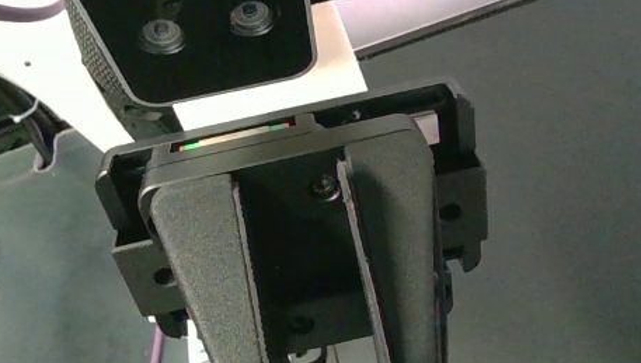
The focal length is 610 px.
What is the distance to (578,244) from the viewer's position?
0.511 meters

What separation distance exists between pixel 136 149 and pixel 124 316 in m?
0.470

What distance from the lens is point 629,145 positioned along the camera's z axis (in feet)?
1.809

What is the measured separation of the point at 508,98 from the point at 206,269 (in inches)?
21.37

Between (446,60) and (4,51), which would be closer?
(4,51)

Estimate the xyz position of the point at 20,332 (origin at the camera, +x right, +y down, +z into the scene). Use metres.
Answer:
(-0.294, 0.148, 0.611)

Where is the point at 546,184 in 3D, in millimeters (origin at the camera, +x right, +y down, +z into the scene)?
(207, 2, 552)

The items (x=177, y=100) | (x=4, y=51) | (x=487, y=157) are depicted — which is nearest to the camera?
(x=177, y=100)

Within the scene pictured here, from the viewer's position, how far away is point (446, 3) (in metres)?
0.738

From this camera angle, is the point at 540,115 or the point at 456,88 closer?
the point at 456,88

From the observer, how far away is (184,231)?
13.8cm

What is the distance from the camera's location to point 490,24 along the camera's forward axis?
68.9 cm

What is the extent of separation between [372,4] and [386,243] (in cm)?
63.0

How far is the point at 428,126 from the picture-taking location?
162 mm

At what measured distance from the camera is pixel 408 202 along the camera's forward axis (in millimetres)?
136

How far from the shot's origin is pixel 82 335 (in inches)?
23.19

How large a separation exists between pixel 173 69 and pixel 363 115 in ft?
0.182

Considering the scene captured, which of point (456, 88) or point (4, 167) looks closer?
point (456, 88)

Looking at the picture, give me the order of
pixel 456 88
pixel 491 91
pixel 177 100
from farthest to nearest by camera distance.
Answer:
1. pixel 491 91
2. pixel 456 88
3. pixel 177 100

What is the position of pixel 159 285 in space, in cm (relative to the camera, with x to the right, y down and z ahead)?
(-4.3, 2.8, 16.7)

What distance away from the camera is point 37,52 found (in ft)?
1.285

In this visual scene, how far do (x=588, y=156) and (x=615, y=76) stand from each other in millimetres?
105

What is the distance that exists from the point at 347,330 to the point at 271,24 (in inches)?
3.69
